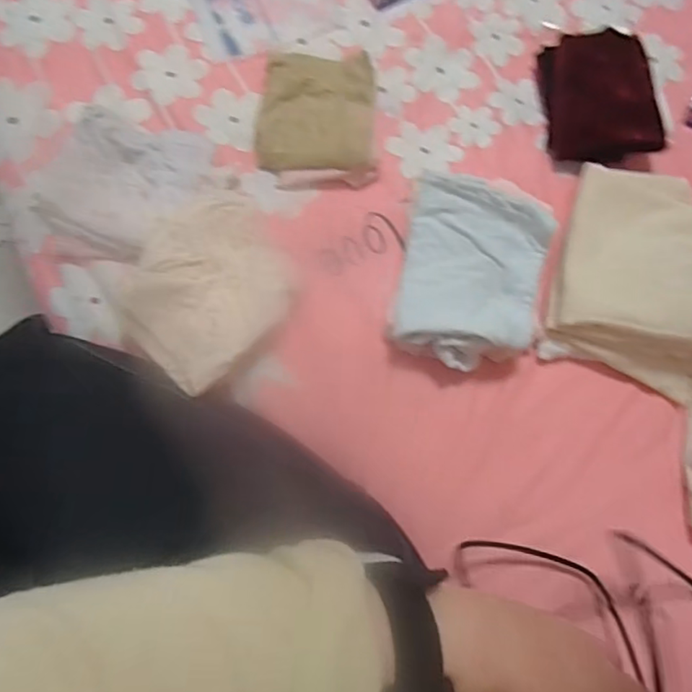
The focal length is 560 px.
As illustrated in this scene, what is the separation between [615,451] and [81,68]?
0.66 metres

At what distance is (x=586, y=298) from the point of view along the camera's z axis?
52.7cm

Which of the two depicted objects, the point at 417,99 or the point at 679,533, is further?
the point at 417,99

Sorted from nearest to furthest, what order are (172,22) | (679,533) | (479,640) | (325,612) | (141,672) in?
1. (141,672)
2. (325,612)
3. (479,640)
4. (679,533)
5. (172,22)

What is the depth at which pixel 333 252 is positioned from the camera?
55.0 centimetres

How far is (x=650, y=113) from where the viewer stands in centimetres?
57.1

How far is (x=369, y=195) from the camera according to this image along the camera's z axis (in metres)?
0.57

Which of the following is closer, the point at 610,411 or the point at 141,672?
the point at 141,672

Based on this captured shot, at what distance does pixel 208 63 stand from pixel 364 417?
41.0 cm

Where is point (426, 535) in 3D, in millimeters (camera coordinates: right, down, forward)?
(73, 172, 535)

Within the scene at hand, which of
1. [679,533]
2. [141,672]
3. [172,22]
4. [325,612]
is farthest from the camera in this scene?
[172,22]

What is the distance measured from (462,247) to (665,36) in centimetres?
38.8

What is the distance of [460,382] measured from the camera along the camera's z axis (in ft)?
1.81

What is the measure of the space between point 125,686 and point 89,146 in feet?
1.53

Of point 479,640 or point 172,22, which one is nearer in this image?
point 479,640

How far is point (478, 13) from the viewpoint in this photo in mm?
622

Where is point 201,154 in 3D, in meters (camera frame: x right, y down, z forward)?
(-0.139, -0.185, 0.521)

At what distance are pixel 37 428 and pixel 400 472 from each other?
0.33 metres

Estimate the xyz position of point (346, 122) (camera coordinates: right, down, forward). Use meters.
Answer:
(0.000, -0.223, 0.546)

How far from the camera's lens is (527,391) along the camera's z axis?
0.55 metres

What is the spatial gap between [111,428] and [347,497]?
23.6cm

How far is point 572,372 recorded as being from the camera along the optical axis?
549mm

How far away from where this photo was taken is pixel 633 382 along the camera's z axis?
53.9 centimetres
